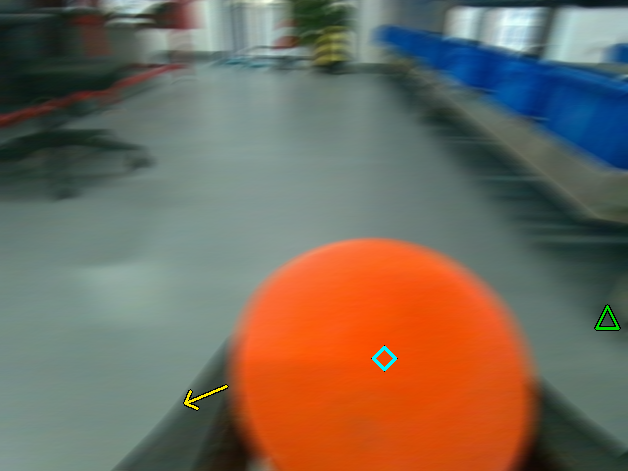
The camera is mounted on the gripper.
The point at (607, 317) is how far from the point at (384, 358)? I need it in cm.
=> 115.7 cm.
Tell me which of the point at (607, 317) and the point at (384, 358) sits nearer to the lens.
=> The point at (384, 358).
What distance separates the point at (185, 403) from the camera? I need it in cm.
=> 6.9 cm.
